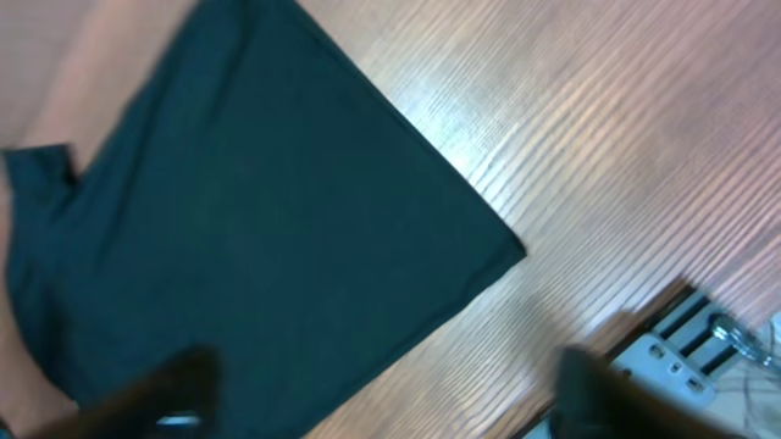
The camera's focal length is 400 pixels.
1. Tell me if the black garment near (270, 231) is further right than the fingers.
No.
2. would 20 cm of forward travel leave the gripper short of the black garment near (270, 231)
Yes.
